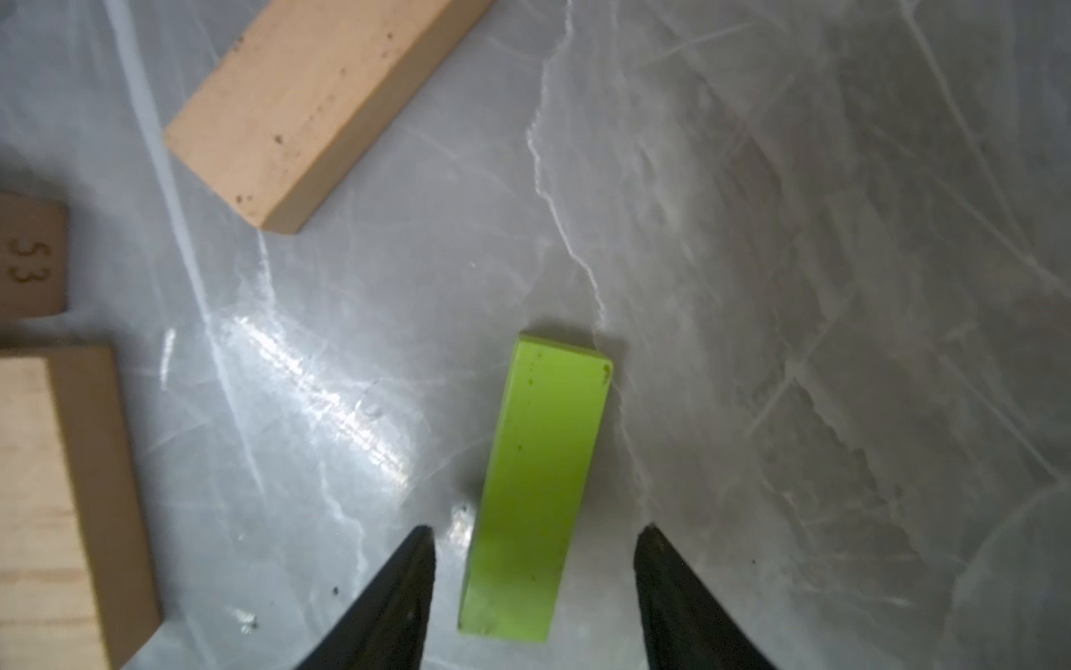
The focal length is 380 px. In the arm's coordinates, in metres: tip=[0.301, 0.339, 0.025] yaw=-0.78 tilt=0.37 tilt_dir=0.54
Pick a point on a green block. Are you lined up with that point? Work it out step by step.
Green block: pixel (545, 481)
Spot straight below the gripper: (534, 541)
Error right in the image ≈ 0.003 m
Error up in the image ≈ 0.016 m
Image right, in the arm's axes = (cos(yaw), sin(yaw)) = (cos(-0.78), sin(-0.78)) = (0.711, -0.703)
Image up, in the arm's axes = (-sin(yaw), cos(yaw)) = (0.703, 0.711)
Move = error right × image right + error up × image up = 0.003 × (0.711, -0.703) + 0.016 × (0.703, 0.711) = (0.013, 0.009) m
New position = tip + move = (0.301, 0.339) + (0.013, 0.009) = (0.314, 0.348) m
Length of the move = √(0.013² + 0.009²) = 0.016 m
Lined up (within 0.02 m)? 0.016 < 0.02, so yes
